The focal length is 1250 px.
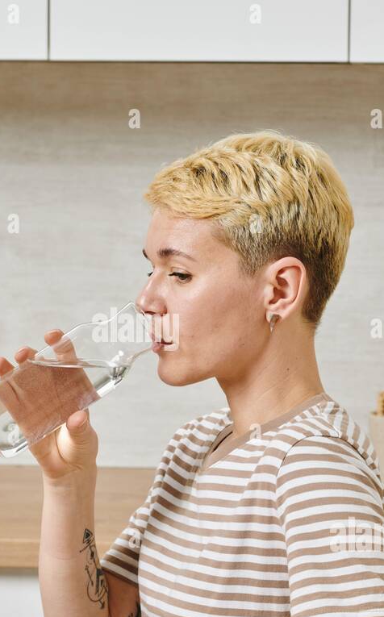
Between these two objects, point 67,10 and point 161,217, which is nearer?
point 161,217

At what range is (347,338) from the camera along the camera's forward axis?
2.48 metres

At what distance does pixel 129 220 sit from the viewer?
250cm

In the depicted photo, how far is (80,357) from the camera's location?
48.7 inches

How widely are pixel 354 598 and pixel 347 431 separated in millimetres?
197

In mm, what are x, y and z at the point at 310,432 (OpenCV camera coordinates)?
(107, 113, 1135)

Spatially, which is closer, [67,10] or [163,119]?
[67,10]

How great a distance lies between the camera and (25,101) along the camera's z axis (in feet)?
8.16

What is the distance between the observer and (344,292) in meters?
2.48

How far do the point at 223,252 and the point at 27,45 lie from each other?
1025 millimetres

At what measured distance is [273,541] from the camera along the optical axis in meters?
1.15

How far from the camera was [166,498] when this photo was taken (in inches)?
50.3

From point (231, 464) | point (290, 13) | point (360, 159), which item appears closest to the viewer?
point (231, 464)

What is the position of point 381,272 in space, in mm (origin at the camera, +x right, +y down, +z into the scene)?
(374, -71, 2483)

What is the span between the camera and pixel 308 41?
2.10 meters

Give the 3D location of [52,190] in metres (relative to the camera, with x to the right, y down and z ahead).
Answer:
(-0.28, -0.24, 2.50)

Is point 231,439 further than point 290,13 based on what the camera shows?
No

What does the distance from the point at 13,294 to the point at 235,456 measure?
137 cm

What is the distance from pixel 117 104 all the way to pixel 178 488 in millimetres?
1352

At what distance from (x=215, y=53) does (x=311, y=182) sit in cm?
95

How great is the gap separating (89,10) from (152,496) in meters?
1.07

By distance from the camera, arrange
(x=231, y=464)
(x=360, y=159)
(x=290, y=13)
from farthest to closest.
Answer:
1. (x=360, y=159)
2. (x=290, y=13)
3. (x=231, y=464)

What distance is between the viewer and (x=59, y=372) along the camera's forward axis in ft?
4.04
